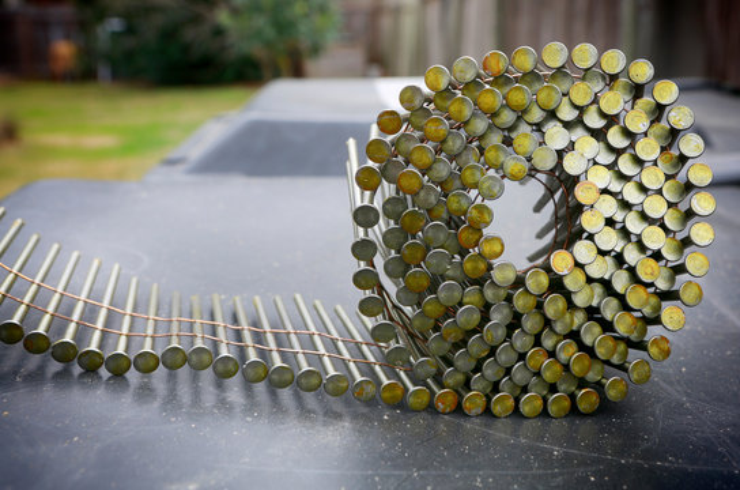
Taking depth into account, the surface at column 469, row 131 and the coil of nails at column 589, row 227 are 0.042m apart.
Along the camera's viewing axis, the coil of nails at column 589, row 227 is 0.308m out.
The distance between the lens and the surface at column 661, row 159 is 0.314m.
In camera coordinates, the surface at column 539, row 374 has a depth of 0.325m.
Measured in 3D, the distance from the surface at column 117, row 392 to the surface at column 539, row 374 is 0.122m.
